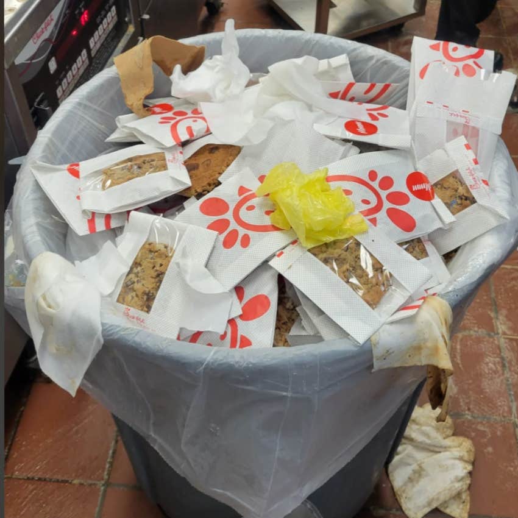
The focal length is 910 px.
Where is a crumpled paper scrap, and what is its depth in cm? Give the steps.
Pixel: (63, 319)
Edge pixels: (49, 251), (75, 394)
Span in pixels = √((75 − 49)² + (394 − 251)²) = 145 px
Real span ≈ 16.0 cm
Distance from the camera = focal length × real span ÷ span in pixels = 910 × 16.0 ÷ 145 = 100.4 cm
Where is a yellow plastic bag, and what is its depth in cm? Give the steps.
Pixel: (309, 206)
Edge pixels: (266, 178), (356, 234)
Span in pixels = √((356 − 266)² + (234 − 178)²) = 106 px
Real span ≈ 12.5 cm
Distance from the camera = focal length × real span ÷ span in pixels = 910 × 12.5 ÷ 106 = 107.3 cm
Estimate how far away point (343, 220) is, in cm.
106.3
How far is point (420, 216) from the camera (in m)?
1.12
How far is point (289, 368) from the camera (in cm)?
95.3
